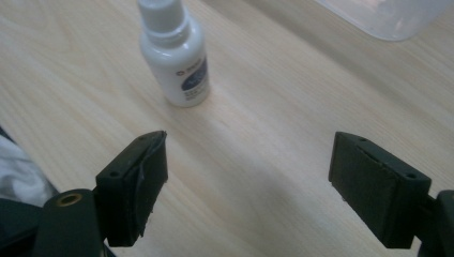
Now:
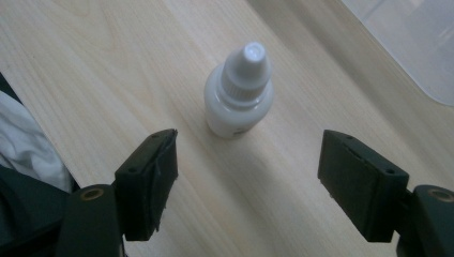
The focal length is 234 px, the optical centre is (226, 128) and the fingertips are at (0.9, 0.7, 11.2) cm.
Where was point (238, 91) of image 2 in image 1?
[154, 17]
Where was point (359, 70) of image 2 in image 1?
[302, 26]
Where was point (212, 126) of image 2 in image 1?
[169, 97]
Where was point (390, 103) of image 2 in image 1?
[340, 48]
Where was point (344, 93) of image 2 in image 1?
[292, 48]
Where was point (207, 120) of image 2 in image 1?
[165, 95]
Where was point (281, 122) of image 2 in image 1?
[236, 84]
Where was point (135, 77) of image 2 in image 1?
[93, 70]
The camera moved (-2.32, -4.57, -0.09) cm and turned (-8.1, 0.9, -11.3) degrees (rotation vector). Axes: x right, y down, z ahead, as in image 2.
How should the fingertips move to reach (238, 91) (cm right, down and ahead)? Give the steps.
In image 1: (154, 17)
Lens distortion: small
With the camera's turn undone = (154, 17) rotated by (8.1, -0.9, 11.3) degrees = (172, -41)
Shift in y = -41 − 91 = -132 px
Pixels from centre = -41 − 128 = -169 px
Depth = (focal length × move down − pixels from centre × move ahead) / shift = (234 × (-4.57) − (-169) × (-0.09)) / (-132) = (-1069.38 − 15.21) / (-132) = -1084.59 / (-132) = 8.2 cm
Right of the camera = (x − centre x) × depth / focal length = (238 − 226) × 8.2 / 234 = 0.4 cm
Down from the camera = (y − centre y) × depth / focal length = (91 − 128) × 8.2 / 234 = -1.3 cm
From the fingertips = (right, down, depth) − fingertips = (0.4, -1.3, 8.2) − (0.9, 0.7, 11.2) = (-0.5, -2.0, -3.0) cm
Would closing now pinch that exact spot? no
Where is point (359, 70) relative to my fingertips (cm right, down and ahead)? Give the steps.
In image 1: (302, 26)
Lens distortion: small
With the camera's turn undone = (302, 26) rotated by (8.1, -0.9, 11.3) degrees = (326, 3)
Shift in y = 3 − 70 = -67 px
Pixels from centre = 3 − 128 = -125 px
Depth = (focal length × move down − pixels from centre × move ahead) / shift = (234 × (-4.57) − (-125) × (-0.09)) / (-67) = (-1069.38 − 11.25) / (-67) = -1080.63 / (-67) = 16.1 cm
Right of the camera = (x − centre x) × depth / focal length = (359 − 226) × 16.1 / 234 = 9.2 cm
Down from the camera = (y − centre y) × depth / focal length = (70 − 128) × 16.1 / 234 = -4.0 cm
From the fingertips = (right, down, depth) − fingertips = (9.2, -4.0, 16.1) − (0.9, 0.7, 11.2) = (8.3, -4.7, 4.9) cm
Would closing now pinch that exact spot? no
